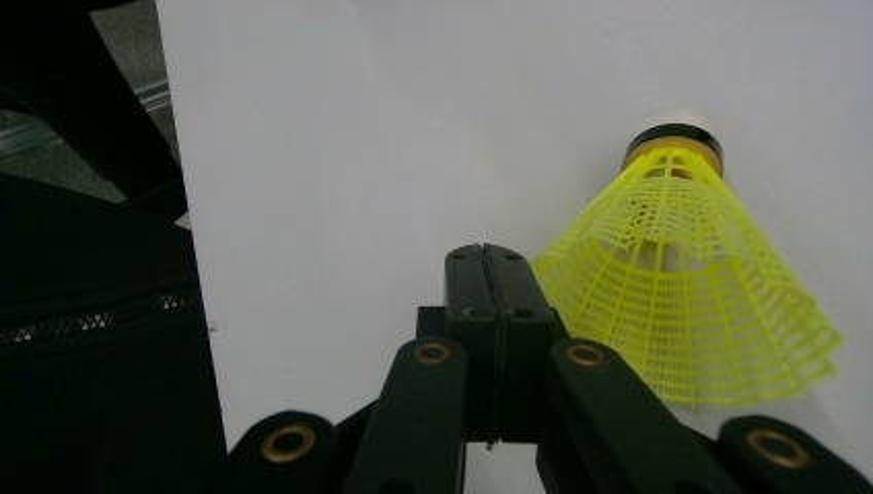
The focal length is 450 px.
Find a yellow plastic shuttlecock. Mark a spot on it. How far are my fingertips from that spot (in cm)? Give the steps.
Where the fingertips would meet: pixel (471, 272), depth ≈ 11.2 cm
Yellow plastic shuttlecock: pixel (668, 283), depth ≈ 13.2 cm
Forward = object depth - fingertip depth = 13.2 - 11.2 = 2.0 cm
Right of the fingertips ≈ 6.0 cm
Down from the fingertips ≈ 0.4 cm
Distance = sqrt(forward^2 + right^2 + down^2) = sqrt(2.0^2 + 6.0^2 + 0.4^2) = 6.3 cm
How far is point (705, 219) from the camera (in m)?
0.114
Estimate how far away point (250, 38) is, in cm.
19.4
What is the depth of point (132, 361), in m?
0.162
